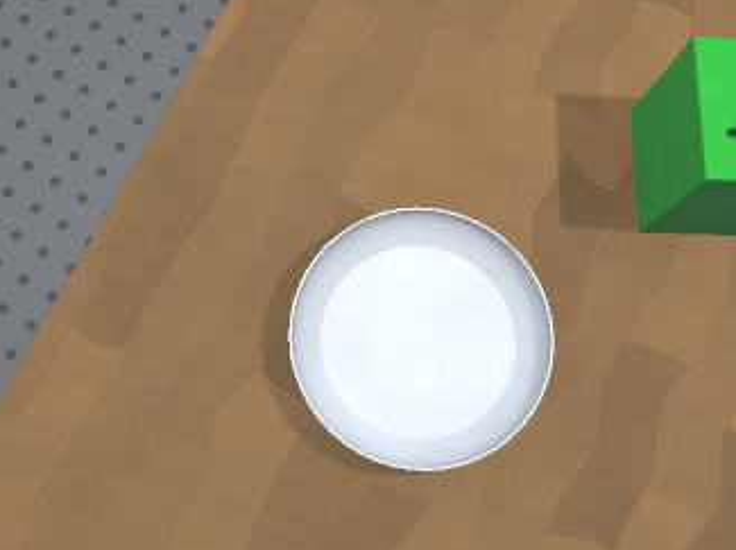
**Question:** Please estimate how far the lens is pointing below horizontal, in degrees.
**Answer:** 75

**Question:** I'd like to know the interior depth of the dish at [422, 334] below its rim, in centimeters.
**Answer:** 1.4

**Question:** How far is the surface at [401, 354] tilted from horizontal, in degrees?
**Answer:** 0

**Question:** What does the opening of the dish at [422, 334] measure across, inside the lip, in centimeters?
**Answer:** 11.3

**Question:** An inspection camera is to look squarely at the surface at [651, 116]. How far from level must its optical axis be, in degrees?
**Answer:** 0

